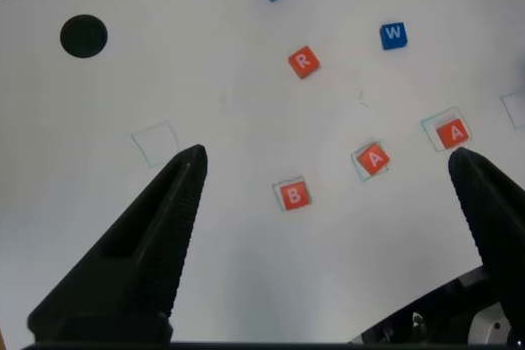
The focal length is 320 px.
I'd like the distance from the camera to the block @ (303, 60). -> 42.0 centimetres
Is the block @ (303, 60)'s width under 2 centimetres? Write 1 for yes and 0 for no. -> 0
